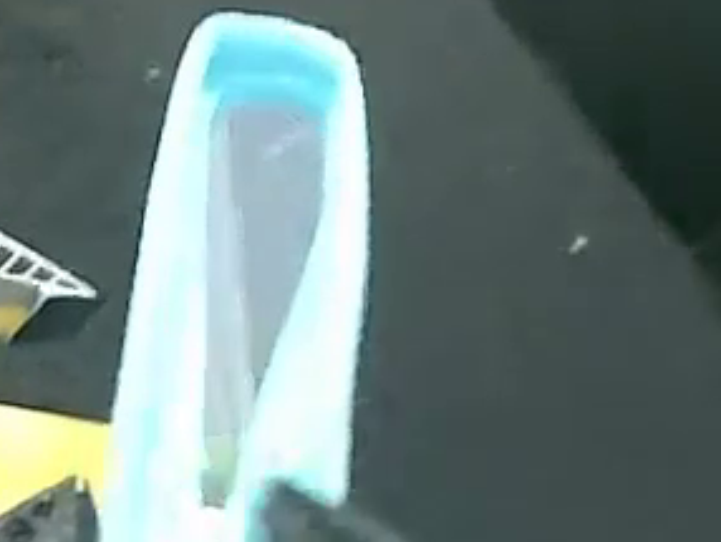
measured depth of the spot at column 530, row 404 = 43 centimetres
the spot at column 23, row 238 z-depth = 37 centimetres
the spot at column 530, row 404 → the spot at column 44, row 114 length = 20 centimetres
depth to the spot at column 313, row 520 = 12 centimetres
the spot at column 23, row 238 / the spot at column 397, row 109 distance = 17 centimetres
the spot at column 44, row 114 camera distance = 40 centimetres
straight-line distance the spot at column 313, row 520 to the spot at column 449, row 482 = 28 centimetres
